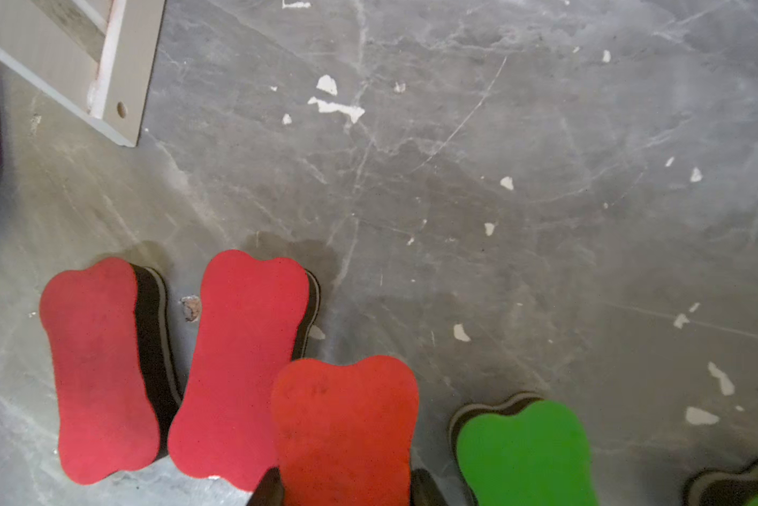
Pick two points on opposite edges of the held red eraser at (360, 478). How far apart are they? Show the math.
Actual size ≈ 3.1 cm
Opposite edges: (281, 478), (410, 478)
Size in the image = 410 − 281 = 129 px
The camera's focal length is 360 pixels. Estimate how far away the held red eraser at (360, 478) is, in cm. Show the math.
Depth = focal length × actual size ÷ size in the image = 360 × 3.1 ÷ 129 = 8.7 cm
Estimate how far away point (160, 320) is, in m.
0.140
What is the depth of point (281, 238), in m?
0.145
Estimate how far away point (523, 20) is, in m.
0.145
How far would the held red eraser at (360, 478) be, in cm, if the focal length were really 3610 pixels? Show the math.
Depth = focal length × actual size ÷ size in the image = 3610 × 3.1 ÷ 129 = 86.8 cm
